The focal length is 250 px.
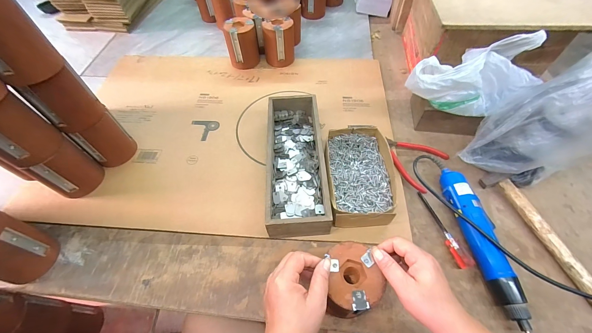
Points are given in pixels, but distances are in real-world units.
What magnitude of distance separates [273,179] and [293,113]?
182 mm

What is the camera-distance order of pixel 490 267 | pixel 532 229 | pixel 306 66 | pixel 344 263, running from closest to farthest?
pixel 344 263 → pixel 490 267 → pixel 532 229 → pixel 306 66

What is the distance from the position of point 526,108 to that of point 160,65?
822mm

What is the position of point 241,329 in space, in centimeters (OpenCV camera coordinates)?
(-8.9, 26.5, 41.0)

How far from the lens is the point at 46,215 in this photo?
1.494 feet

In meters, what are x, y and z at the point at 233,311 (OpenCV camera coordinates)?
(-0.092, 0.215, 0.375)

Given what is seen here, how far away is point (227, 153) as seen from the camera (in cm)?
52.7

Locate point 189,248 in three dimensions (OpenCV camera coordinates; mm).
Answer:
(-181, 139, 430)

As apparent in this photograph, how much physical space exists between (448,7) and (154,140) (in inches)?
24.93

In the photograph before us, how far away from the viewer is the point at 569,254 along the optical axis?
0.381 metres

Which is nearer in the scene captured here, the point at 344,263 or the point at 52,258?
the point at 344,263

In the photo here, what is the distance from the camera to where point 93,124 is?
1.457 ft

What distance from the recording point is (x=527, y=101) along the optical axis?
38.4 centimetres

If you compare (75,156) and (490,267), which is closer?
(490,267)

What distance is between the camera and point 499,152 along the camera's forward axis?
43.8 cm

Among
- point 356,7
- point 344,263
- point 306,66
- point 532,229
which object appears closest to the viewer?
point 344,263

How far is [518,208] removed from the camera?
434 mm

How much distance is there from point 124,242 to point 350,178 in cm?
41.1

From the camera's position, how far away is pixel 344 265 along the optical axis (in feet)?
1.050

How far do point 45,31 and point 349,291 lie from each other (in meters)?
1.135

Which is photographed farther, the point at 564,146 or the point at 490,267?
the point at 564,146

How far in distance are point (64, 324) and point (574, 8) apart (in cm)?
110.4

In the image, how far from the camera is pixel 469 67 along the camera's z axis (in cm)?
43.1
